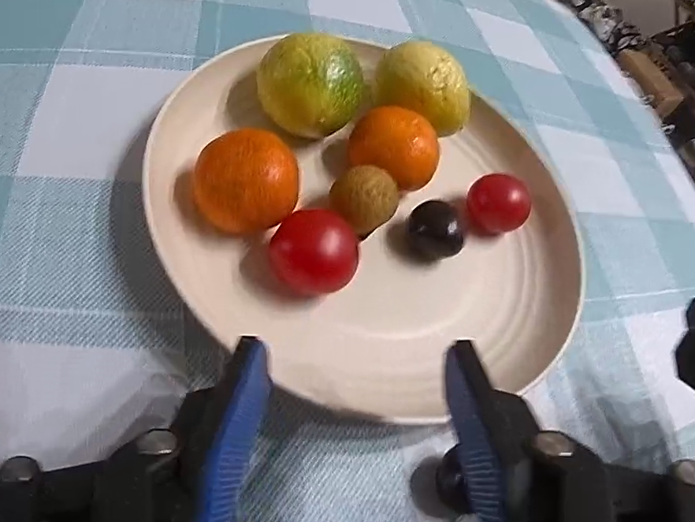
Looking at the image, the brown fruit at (366, 198) is positioned relative to the cream plate at (448, 299) in this vertical direction: up.
Going from the dark round fruit at (436, 229) to the cream plate at (448, 299) in camera left/right, up/down and forward/back terms: 0.7 cm right, 3.2 cm down and 0.5 cm forward.
